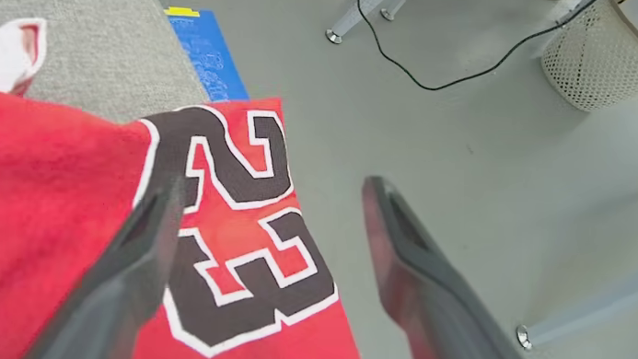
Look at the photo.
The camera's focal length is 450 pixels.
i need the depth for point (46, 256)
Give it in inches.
4.6 in
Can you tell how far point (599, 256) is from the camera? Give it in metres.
1.297 m
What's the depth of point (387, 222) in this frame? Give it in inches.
3.7 in
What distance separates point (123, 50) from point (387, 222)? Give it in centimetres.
20.2 cm
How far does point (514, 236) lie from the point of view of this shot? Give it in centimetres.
111.4 cm
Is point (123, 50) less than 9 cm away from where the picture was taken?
No
